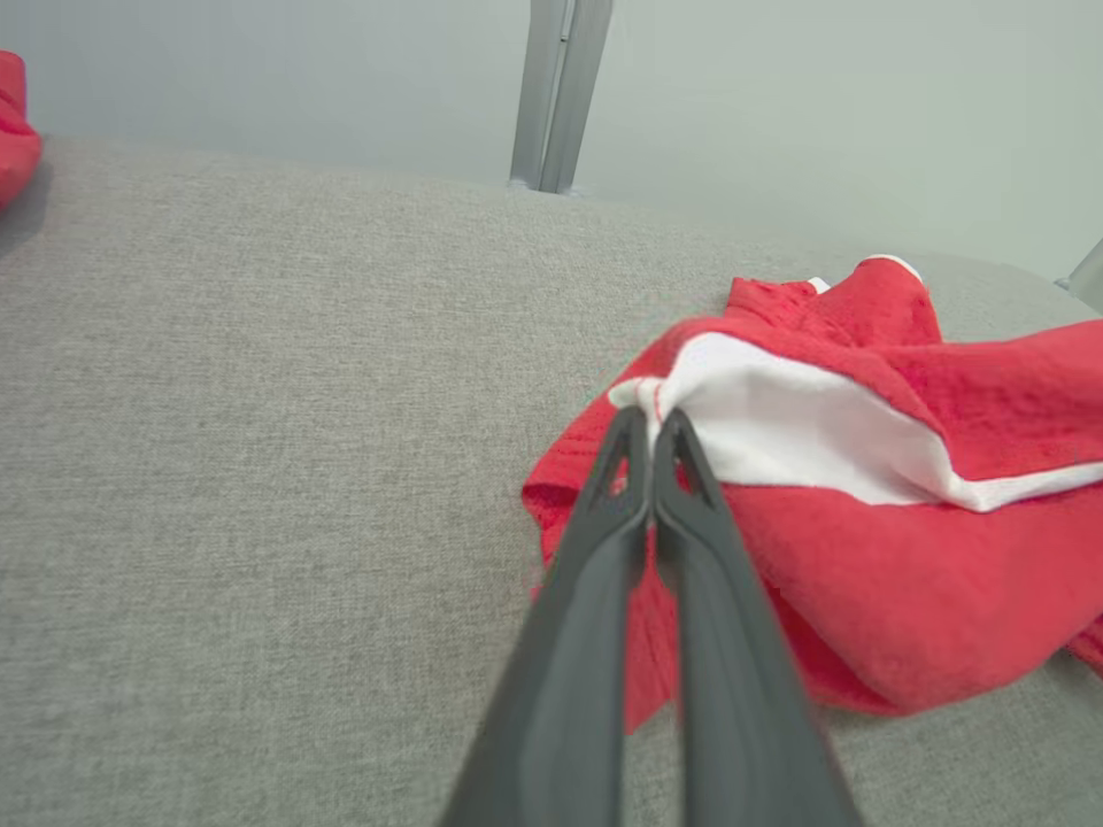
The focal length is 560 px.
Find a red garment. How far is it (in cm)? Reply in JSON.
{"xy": [1003, 495], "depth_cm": 16.6}
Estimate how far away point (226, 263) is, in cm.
22.6
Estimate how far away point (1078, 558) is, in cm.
16.9
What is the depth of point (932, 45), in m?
0.660
